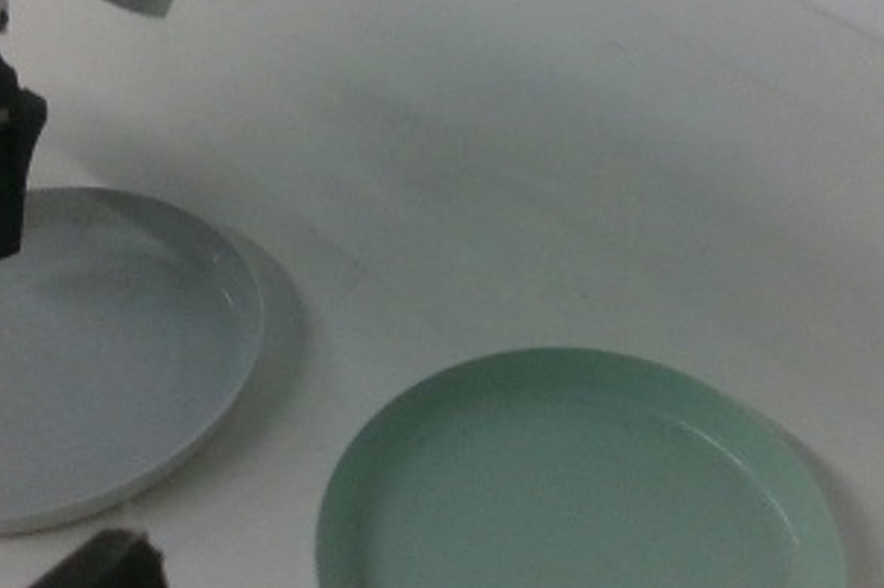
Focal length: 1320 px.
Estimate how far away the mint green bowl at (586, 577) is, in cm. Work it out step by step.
Real size ≈ 18.0 cm
Edges: (317, 563), (843, 576)
Size in the image = √((843 - 317)² + (576 - 563)²) = 526 px
Distance from the camera = focal length · real size / size in the image = 1320 · 18.0 / 526 = 45.2 cm
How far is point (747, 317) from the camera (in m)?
0.565
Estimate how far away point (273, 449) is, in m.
0.505
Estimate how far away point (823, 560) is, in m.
0.460
